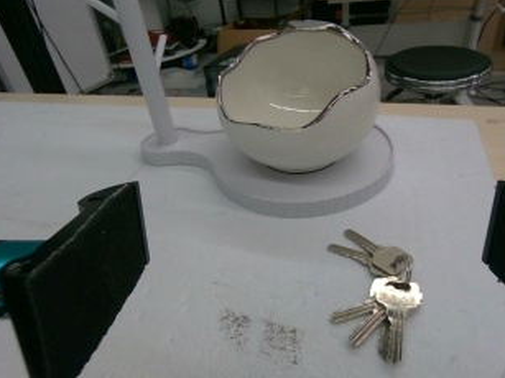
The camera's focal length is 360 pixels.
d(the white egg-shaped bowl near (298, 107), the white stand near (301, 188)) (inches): 4
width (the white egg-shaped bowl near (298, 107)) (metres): 0.12
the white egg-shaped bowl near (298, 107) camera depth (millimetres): 343
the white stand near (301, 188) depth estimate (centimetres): 29
